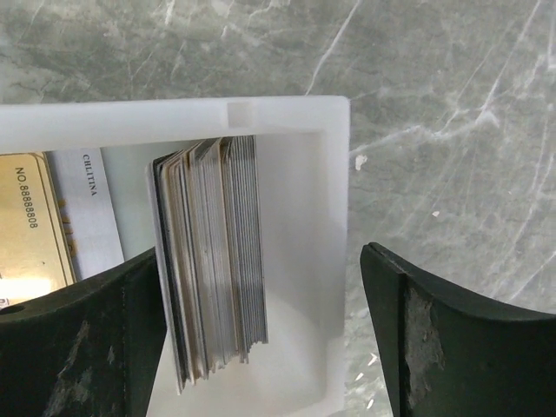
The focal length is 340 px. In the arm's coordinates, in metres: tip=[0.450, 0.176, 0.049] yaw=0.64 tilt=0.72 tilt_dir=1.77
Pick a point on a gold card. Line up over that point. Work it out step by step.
Gold card: at (36, 264)
Going straight down, the gripper lands at: (252, 220)
Offset right in the picture ~ -0.098 m
Offset up in the picture ~ -0.008 m
Picture right, in the arm's axes = (cos(yaw), sin(yaw)) = (cos(0.64), sin(0.64)) = (0.802, 0.597)
Picture up, in the arm's axes = (-sin(yaw), cos(yaw)) = (-0.597, 0.802)
Move = offset right * picture right + offset up * picture up = -0.098 * (0.802, 0.597) + (-0.008) * (-0.597, 0.802) = (-0.074, -0.065) m
Goal = tip + move = (0.450, 0.176) + (-0.074, -0.065) = (0.376, 0.111) m
Length of the move = sqrt((-0.074)**2 + (-0.065)**2) = 0.098 m
Lined up before the move (within 0.02 m)? 0.098 >= 0.02, so no
